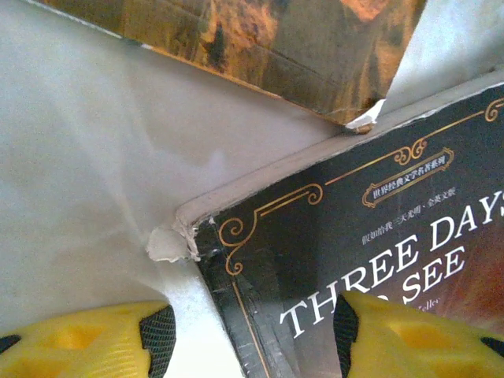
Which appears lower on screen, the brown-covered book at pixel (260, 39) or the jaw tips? the jaw tips
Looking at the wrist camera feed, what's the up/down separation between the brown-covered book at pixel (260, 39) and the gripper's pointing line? 72 millimetres up
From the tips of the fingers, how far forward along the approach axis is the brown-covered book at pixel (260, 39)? 6 millimetres
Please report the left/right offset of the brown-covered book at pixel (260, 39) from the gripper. 2 millimetres right
